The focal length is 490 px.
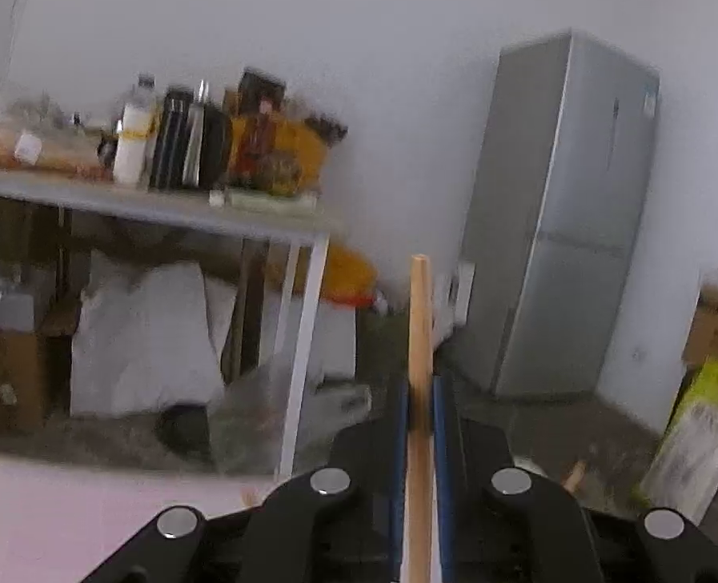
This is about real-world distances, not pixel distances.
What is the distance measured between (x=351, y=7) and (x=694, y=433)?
2217 millimetres

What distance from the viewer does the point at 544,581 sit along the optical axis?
0.054m

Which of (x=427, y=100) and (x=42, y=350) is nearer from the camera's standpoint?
(x=42, y=350)

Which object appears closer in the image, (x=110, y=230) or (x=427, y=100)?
(x=110, y=230)

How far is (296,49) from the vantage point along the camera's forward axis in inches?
79.66

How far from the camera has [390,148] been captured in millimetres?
2234

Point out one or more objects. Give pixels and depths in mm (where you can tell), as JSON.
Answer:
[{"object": "cluttered white shelf table", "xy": [140, 206], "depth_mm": 922}, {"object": "grey fridge", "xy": [556, 254], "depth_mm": 1910}, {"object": "wooden chopstick", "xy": [418, 526]}]

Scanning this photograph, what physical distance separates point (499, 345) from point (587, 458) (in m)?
0.621

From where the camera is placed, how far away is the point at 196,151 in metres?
1.054

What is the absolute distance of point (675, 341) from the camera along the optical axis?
5.872 feet

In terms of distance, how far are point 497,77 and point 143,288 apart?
188.7 cm

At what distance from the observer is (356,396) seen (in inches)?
52.79

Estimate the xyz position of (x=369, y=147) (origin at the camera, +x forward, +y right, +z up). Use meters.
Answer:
(2.213, 0.040, 0.663)

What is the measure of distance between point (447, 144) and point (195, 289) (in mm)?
1410

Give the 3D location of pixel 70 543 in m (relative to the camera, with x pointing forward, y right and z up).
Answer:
(0.335, -0.259, -0.220)

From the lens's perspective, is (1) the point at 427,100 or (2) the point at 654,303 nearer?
(2) the point at 654,303

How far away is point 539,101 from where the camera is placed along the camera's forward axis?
188.4 cm

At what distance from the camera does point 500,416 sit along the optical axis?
1.885 m
